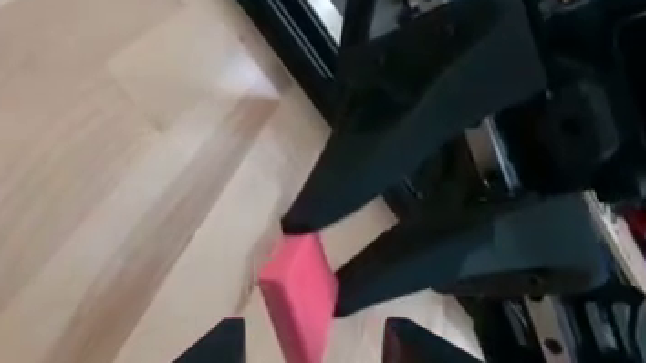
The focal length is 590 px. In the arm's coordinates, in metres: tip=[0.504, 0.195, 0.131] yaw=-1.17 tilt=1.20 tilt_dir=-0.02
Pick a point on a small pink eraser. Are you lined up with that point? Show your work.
Small pink eraser: pixel (296, 280)
Spot straight below the gripper: (297, 345)
Gap right in the picture ≈ -0.001 m
Gap up in the picture ≈ 0.012 m
Picture right, in the arm's axes = (cos(yaw), sin(yaw)) = (cos(-1.17), sin(-1.17)) = (0.390, -0.921)
Picture up, in the arm's axes = (-sin(yaw), cos(yaw)) = (0.921, 0.390)
Move = gap right × picture right + gap up × picture up = -0.001 × (0.390, -0.921) + 0.012 × (0.921, 0.390) = (0.011, 0.006) m
Target = tip + move = (0.504, 0.195) + (0.011, 0.006) = (0.515, 0.201) m
Distance to move = √(0.011² + 0.006²) = 0.013 m
Lined up (within 0.02 m)? 0.013 < 0.02, so yes
